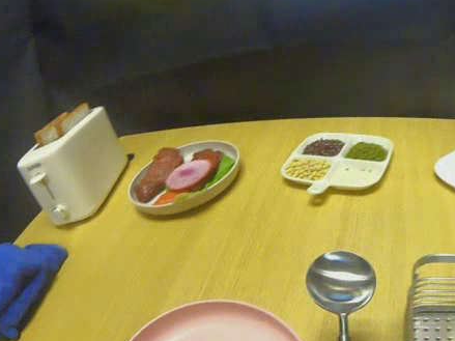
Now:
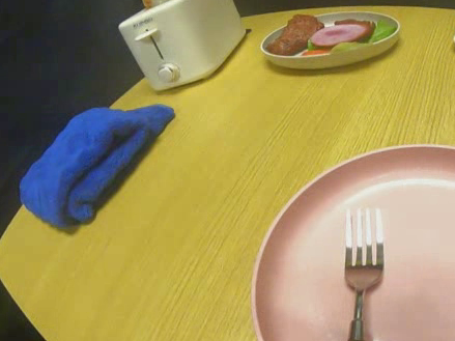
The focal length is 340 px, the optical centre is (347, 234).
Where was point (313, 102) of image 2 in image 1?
[161, 248]
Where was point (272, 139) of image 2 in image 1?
[130, 284]
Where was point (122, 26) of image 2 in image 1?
[20, 165]
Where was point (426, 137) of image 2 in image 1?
[234, 280]
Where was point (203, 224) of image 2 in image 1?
out of view
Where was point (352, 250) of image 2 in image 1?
out of view
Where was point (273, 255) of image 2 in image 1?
out of view
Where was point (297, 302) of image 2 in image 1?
out of view
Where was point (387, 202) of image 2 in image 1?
out of view
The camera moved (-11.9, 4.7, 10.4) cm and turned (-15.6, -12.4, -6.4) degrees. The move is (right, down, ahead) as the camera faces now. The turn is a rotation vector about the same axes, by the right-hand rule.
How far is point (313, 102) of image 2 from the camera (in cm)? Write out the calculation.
Same point in image 1: (161, 248)
Lens distortion: too large to triangulate
Depth ≈ 35.3 cm
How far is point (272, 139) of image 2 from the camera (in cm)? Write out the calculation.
Same point in image 1: (130, 284)
Lens distortion: too large to triangulate
Depth ≈ 32.3 cm
